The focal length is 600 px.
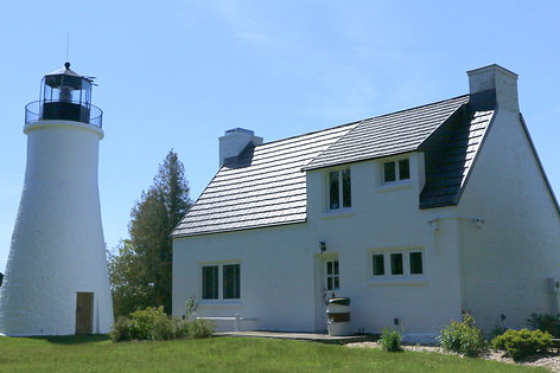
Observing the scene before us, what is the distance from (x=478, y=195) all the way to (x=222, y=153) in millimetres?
13486

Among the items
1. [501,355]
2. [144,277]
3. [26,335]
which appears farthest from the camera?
[144,277]

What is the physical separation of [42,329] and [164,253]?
12.5 metres

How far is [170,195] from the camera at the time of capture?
130 feet

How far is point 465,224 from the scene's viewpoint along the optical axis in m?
17.0

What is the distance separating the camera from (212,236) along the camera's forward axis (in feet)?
77.8

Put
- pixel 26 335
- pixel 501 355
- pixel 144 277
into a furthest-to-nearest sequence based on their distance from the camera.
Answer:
pixel 144 277, pixel 26 335, pixel 501 355

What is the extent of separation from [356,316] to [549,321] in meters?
5.54

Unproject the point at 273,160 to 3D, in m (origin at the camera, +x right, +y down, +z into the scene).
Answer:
(-0.28, -1.09, 25.09)

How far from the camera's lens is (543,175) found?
21.3 meters

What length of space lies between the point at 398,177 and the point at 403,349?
5492 mm

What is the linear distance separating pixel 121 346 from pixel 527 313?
12.6m

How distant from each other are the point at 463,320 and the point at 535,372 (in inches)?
183

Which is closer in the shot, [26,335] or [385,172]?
[385,172]

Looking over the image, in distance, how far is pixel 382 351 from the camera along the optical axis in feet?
48.4

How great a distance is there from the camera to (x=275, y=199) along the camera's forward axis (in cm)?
2256

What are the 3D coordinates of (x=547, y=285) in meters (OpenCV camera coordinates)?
(8.62, 3.22, 19.82)

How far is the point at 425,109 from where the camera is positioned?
20.5 metres

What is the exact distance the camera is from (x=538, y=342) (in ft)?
43.0

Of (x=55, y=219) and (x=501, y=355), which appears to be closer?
(x=501, y=355)

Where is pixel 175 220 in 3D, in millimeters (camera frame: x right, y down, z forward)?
(-6897, 2258, 39131)

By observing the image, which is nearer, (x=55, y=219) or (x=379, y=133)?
(x=379, y=133)

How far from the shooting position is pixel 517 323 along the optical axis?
18.2 metres
